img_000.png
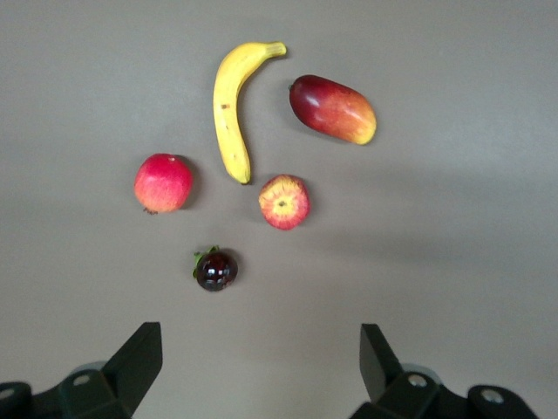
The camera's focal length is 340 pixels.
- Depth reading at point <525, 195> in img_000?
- Approximately 18.6 in.
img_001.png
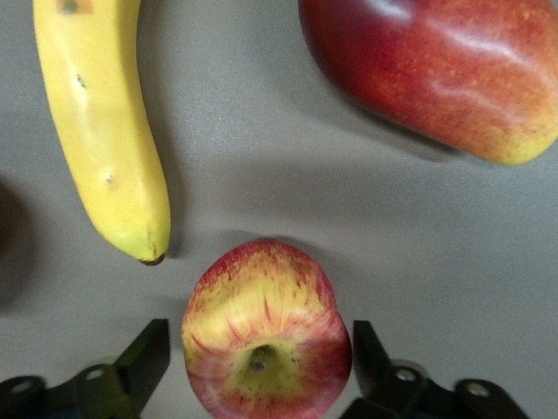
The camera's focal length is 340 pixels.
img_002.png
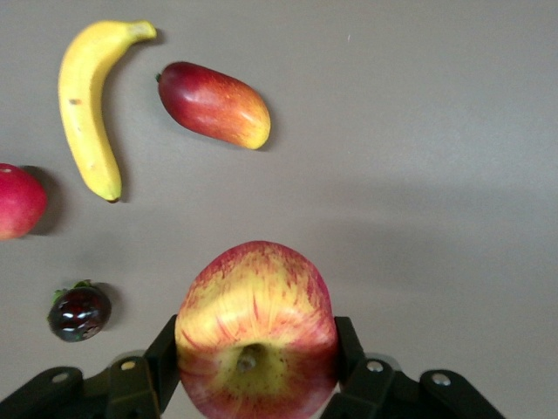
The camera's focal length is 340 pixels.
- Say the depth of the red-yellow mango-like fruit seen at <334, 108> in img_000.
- Approximately 16.2 in.
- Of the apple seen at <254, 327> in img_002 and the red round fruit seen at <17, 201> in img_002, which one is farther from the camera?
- The red round fruit.
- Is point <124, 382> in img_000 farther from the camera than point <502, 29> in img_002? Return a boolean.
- False
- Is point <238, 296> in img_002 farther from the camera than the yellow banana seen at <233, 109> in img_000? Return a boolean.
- False
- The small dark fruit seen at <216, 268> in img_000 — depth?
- Approximately 18.7 in.
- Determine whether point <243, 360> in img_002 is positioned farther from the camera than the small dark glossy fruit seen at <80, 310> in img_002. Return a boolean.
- False
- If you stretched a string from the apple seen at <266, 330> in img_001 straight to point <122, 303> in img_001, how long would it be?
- Approximately 4.1 in.
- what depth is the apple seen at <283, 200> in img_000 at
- Approximately 17.1 in.
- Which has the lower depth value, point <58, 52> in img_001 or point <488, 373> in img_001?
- Point <58, 52> in img_001.
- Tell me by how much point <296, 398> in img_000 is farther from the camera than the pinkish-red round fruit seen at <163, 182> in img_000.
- Approximately 5.2 in.
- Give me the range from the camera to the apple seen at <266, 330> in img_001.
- Approximately 4.6 in.
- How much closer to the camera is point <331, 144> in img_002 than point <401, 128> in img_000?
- 3.3 in.
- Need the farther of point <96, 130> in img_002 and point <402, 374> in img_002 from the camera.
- Point <96, 130> in img_002.
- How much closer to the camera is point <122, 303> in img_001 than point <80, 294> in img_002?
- 7.5 in.
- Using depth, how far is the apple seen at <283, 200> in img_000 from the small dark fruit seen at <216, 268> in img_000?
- Approximately 5.5 in.
